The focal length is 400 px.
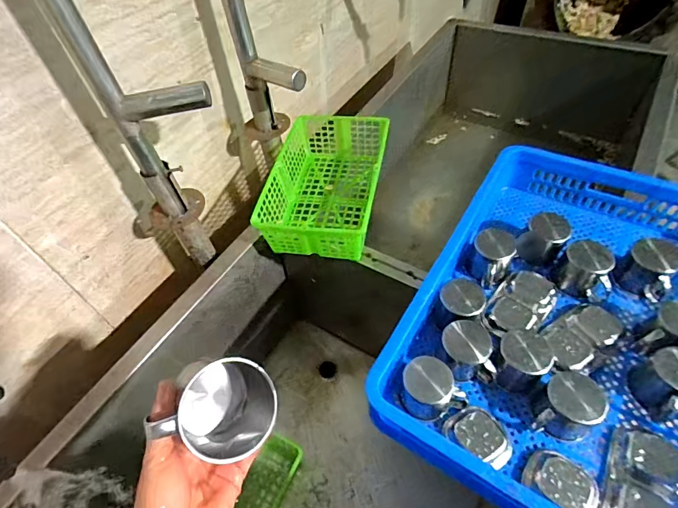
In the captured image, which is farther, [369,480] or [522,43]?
[522,43]

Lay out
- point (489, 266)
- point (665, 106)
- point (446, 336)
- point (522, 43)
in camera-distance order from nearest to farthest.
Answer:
point (446, 336) → point (489, 266) → point (665, 106) → point (522, 43)

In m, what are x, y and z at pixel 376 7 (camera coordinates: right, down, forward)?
(0.113, -0.763, 1.232)

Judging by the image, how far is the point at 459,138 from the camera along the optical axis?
137.1cm

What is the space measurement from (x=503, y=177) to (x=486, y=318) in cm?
30.5

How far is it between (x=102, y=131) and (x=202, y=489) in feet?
1.996

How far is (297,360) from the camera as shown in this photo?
1.001 metres

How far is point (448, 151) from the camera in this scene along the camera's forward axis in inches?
54.70

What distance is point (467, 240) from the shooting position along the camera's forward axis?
28.23 inches

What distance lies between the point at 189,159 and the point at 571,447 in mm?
831

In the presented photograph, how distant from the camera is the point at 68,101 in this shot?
0.591 meters

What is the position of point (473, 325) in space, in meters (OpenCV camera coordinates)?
(0.187, 0.101, 0.568)

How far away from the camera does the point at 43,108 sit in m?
0.561

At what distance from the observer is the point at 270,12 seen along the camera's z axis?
2.887 ft

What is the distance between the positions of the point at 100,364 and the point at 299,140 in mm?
663

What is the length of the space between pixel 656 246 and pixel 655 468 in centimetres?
31.3

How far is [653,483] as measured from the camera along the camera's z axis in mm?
499

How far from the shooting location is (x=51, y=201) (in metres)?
0.622

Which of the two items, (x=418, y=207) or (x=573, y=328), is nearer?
(x=573, y=328)

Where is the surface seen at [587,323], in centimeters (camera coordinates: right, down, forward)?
(37.1, 10.5, 61.8)

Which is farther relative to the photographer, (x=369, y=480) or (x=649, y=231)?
(x=369, y=480)

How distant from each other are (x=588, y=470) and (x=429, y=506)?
431 mm

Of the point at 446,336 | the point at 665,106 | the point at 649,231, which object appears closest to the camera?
the point at 446,336
